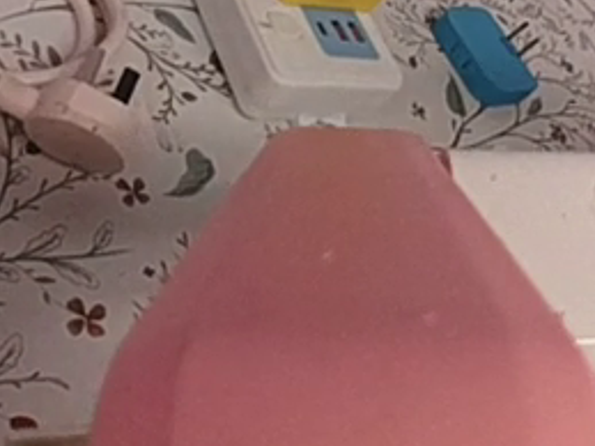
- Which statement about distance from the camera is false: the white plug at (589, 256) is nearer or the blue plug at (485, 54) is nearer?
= the blue plug is nearer
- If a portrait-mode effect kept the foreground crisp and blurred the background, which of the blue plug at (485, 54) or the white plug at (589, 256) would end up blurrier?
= the blue plug
